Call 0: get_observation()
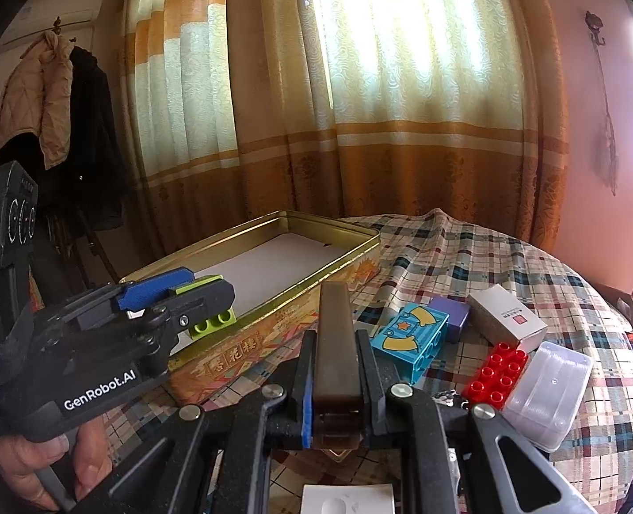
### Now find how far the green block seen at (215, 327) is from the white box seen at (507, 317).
approx. 22.2cm

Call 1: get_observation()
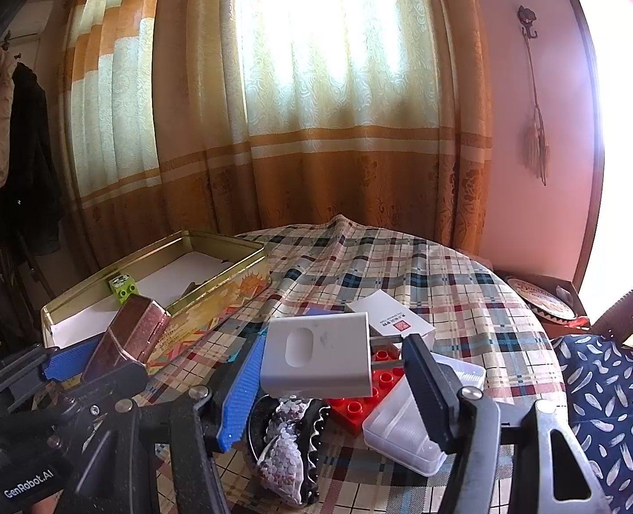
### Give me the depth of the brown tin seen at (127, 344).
approx. 11.2cm

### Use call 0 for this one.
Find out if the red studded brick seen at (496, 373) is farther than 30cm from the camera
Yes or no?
no

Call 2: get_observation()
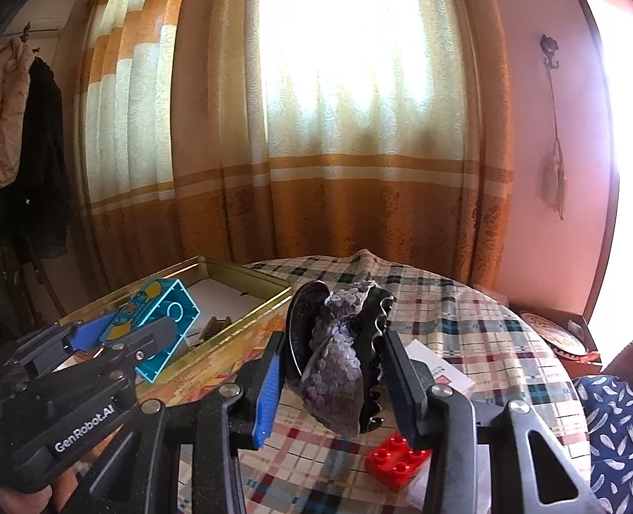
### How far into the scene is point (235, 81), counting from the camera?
approx. 67.5cm

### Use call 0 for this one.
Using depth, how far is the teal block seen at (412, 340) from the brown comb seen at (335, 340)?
approx. 9.9cm

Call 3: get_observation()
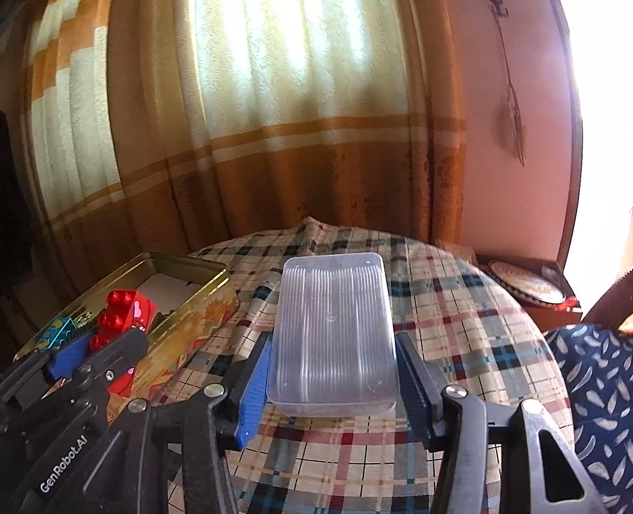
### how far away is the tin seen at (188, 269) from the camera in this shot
approx. 34.1cm

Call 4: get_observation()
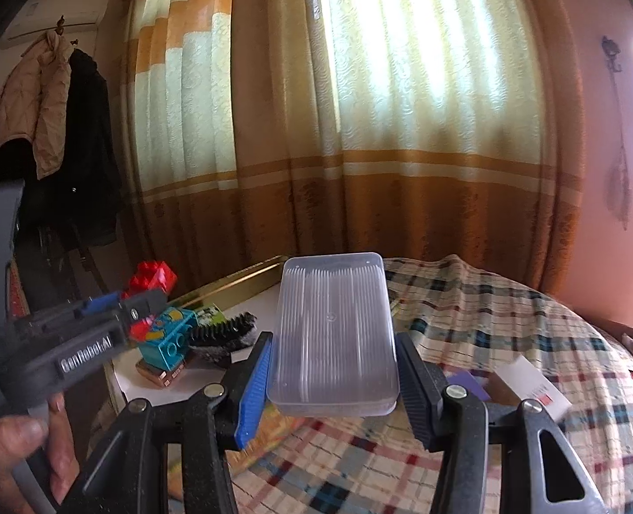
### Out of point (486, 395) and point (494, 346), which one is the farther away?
point (494, 346)

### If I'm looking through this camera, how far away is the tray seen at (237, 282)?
approx. 35.3cm

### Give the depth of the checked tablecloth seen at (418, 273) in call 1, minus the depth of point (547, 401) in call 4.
18.0cm

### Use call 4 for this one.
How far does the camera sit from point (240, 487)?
approx. 13.8cm

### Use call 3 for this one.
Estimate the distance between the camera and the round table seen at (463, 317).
approx. 21.5cm

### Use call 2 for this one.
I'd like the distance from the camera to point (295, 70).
approx. 61.2cm

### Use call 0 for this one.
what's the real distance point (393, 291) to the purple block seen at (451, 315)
approx. 8.1cm

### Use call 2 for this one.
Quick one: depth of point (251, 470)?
approx. 14.4cm

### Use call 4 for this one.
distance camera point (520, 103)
approx. 41.9cm

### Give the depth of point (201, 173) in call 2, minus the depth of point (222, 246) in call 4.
-30.5cm

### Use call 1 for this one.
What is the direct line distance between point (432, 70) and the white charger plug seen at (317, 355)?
approx. 66.1cm

